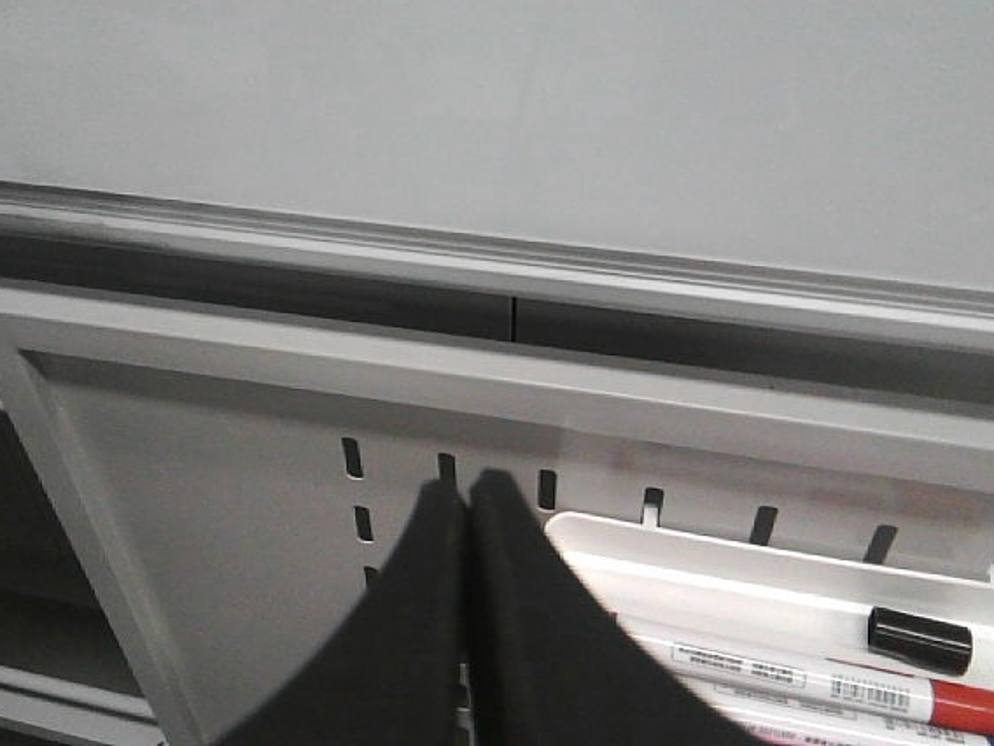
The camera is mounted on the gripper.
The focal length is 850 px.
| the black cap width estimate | 0.7 in |
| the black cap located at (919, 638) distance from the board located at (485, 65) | 10.2 in |
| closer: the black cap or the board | the board |
